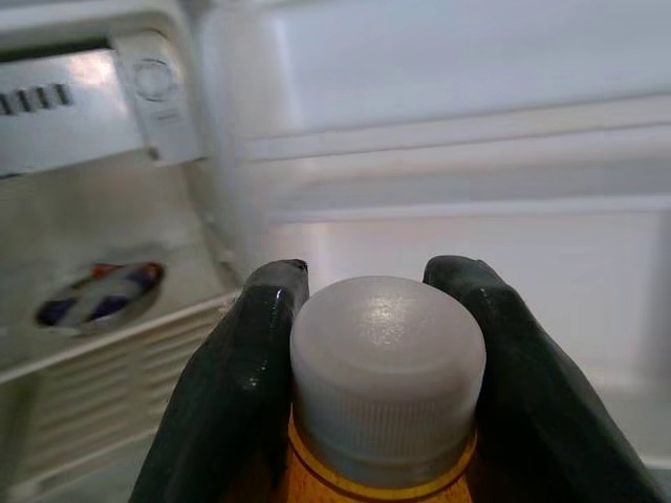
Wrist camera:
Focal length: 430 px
Of point 367,133 and point 450,363, the shallower in depth is point 450,363.
The z-distance from the camera to the white cap at 389,361 is 58 mm.
The segment joining point 367,133 and the white cap at 389,361 has a length of 254 mm.
